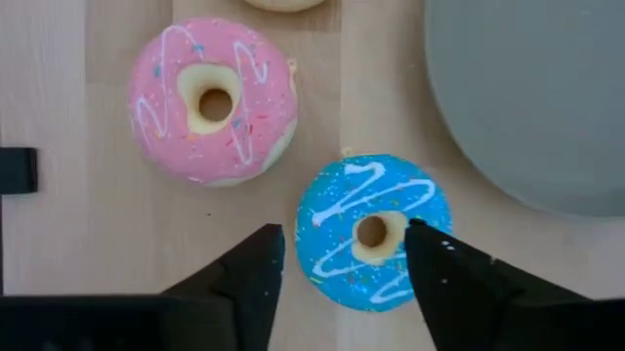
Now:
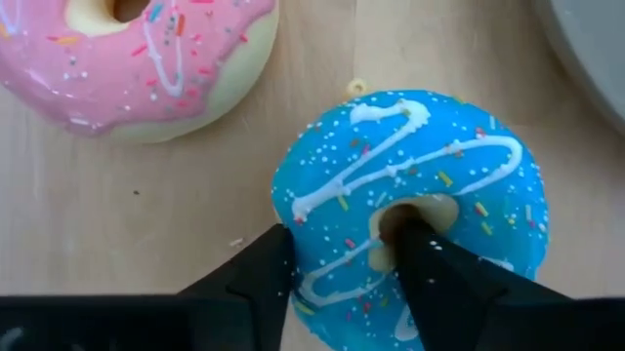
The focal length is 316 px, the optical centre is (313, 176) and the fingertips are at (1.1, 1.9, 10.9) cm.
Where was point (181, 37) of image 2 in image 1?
[251, 135]
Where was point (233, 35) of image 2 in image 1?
[277, 133]
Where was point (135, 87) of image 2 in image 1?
[226, 161]
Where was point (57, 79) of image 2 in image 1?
[185, 158]
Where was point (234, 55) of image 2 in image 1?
[277, 142]
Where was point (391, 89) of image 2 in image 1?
[365, 154]
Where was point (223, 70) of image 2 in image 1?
[271, 151]
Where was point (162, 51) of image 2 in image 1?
[241, 143]
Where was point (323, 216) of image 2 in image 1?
[329, 223]
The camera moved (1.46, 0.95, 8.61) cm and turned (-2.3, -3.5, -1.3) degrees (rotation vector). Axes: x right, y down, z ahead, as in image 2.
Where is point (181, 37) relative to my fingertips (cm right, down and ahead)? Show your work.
Match in image 1: (251, 135)
Lens distortion: small
Without the rotation = (251, 135) rotated by (2.3, 3.5, 1.3) degrees = (272, 121)
Parallax in x = 272 - 181 = 91 px
Pixels from centre = 272 - 313 = -41 px
Depth = (focal length × move right - pixels from centre × move ahead) / parallax = (316 × 1.46 - (-41) × 8.61) / 91 = (461.36 - (-353.01)) / 91 = 814.37 / 91 = 8.9 cm
Right of the camera = (x - centre x) × depth / focal length = (181 - 313) × 8.9 / 316 = -3.7 cm
Down from the camera = (y - centre y) × depth / focal length = (37 - 176) × 8.9 / 316 = -3.9 cm
Offset = (right, down, depth) - fingertips = (-3.7, -3.9, 8.9) - (1.1, 1.9, 10.9) = (-4.8, -5.8, -2.0) cm
Would the fingertips close on that exact spot? no
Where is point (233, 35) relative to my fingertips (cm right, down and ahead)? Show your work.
Match in image 1: (277, 133)
Lens distortion: small
Without the rotation = (277, 133) rotated by (2.3, 3.5, 1.3) degrees = (297, 120)
Parallax in y = 120 - 35 = 85 px
Pixels from centre = 120 - 176 = -56 px
Depth = (focal length × move down - pixels from centre × move ahead) / parallax = (316 × 0.95 - (-56) × 8.61) / 85 = (300.2 - (-482.16)) / 85 = 782.36 / 85 = 9.2 cm
Right of the camera = (x - centre x) × depth / focal length = (233 - 313) × 9.2 / 316 = -2.3 cm
Down from the camera = (y - centre y) × depth / focal length = (35 - 176) × 9.2 / 316 = -4.1 cm
Offset = (right, down, depth) - fingertips = (-2.3, -4.1, 9.2) - (1.1, 1.9, 10.9) = (-3.4, -6.0, -1.7) cm
Would the fingertips close on that exact spot? no
